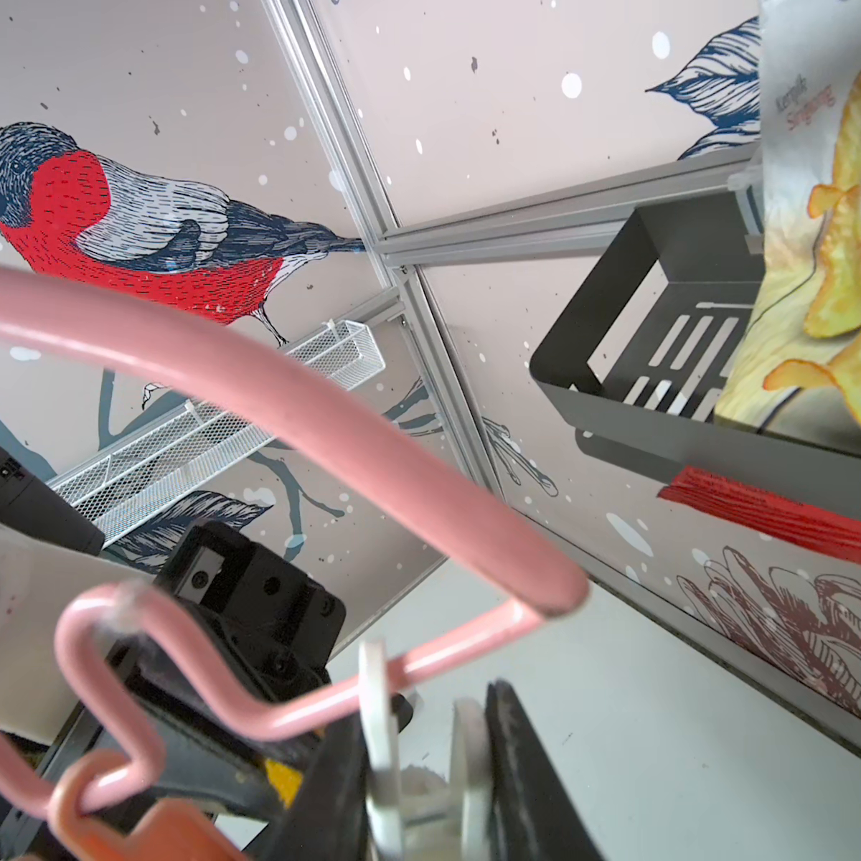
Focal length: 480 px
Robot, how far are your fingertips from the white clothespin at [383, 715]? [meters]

0.025

